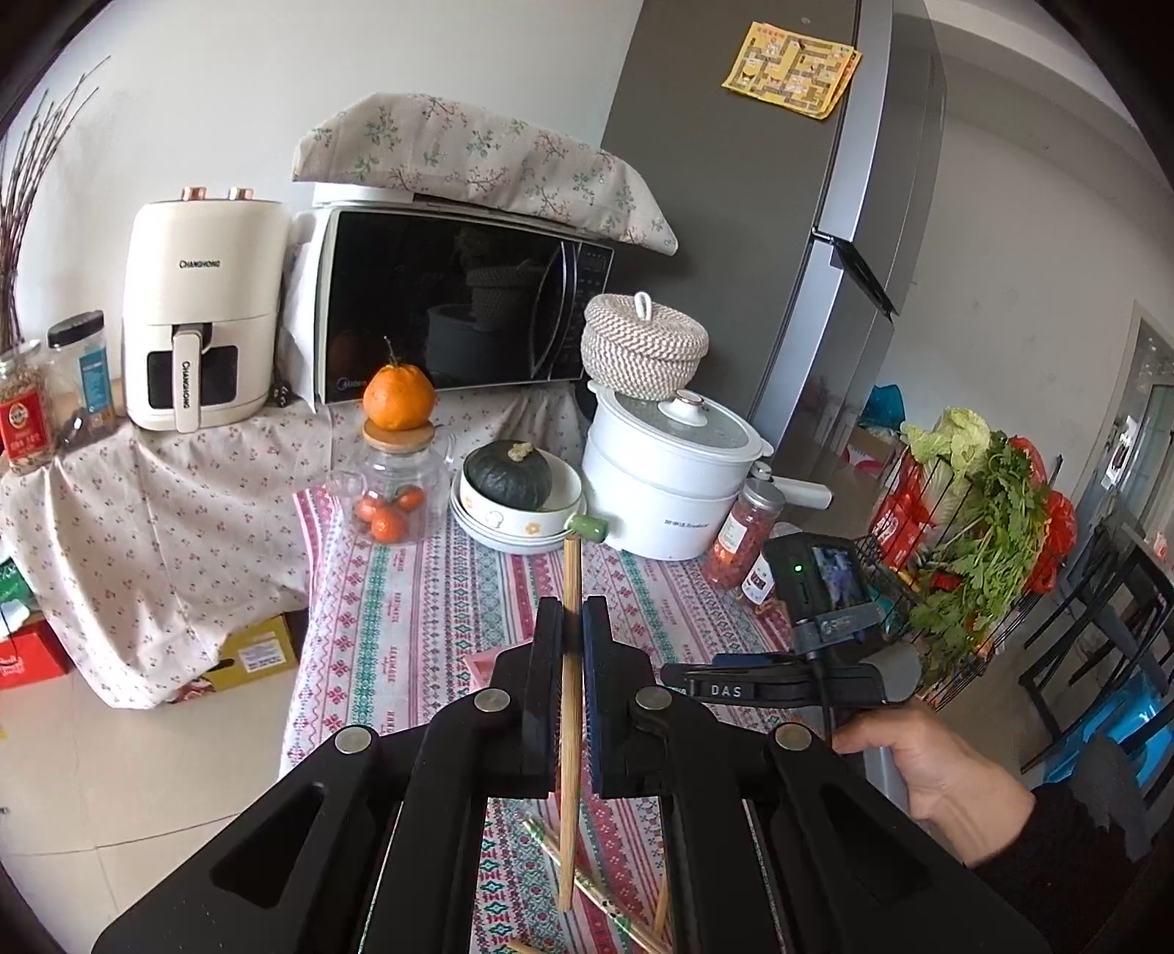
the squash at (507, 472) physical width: 3.0 inches
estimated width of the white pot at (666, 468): 8.3 inches
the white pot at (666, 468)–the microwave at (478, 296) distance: 13.8 inches
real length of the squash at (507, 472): 4.3 inches
